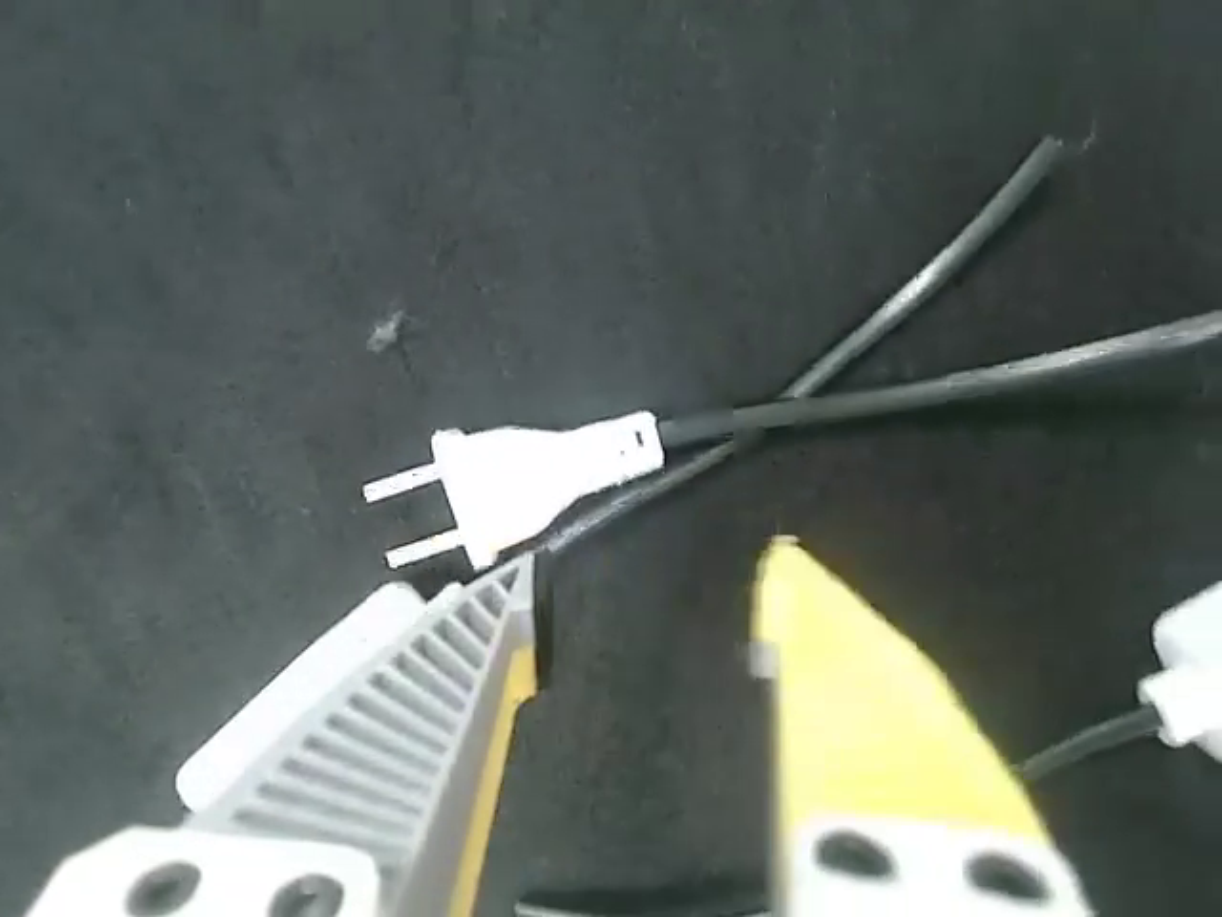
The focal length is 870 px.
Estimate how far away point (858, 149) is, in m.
0.163
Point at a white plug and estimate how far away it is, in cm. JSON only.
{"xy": [510, 478], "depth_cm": 15.3}
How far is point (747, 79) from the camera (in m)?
0.162
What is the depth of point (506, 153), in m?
0.163
